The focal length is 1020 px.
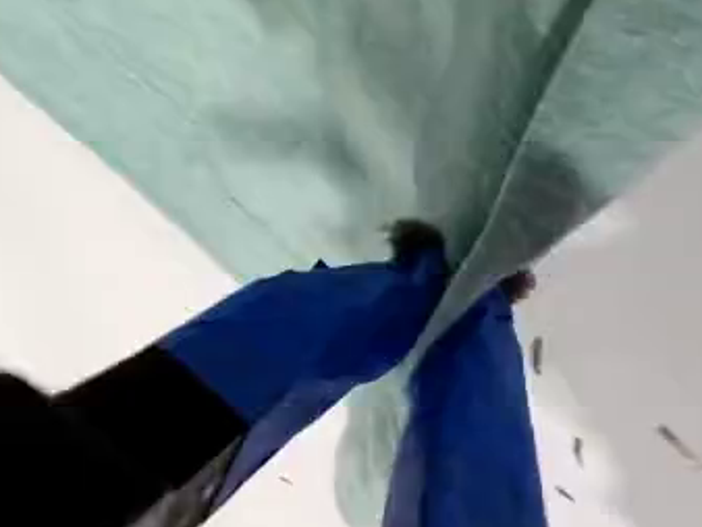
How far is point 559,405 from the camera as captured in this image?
0.227 m

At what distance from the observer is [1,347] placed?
0.291 metres

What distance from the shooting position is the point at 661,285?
0.198 m

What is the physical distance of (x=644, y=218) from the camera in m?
0.190

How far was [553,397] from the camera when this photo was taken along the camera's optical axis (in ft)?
0.742

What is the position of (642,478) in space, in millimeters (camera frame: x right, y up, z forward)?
(68, -50, 231)

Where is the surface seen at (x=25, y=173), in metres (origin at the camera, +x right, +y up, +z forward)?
(-0.074, 0.020, 0.244)

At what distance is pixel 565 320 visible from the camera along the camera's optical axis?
0.212 metres

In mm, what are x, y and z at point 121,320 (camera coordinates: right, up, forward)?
(-59, -15, 266)

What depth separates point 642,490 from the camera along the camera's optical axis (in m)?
0.234

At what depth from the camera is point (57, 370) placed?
0.948 ft

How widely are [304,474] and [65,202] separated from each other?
0.313ft

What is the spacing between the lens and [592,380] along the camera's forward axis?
21.9 centimetres
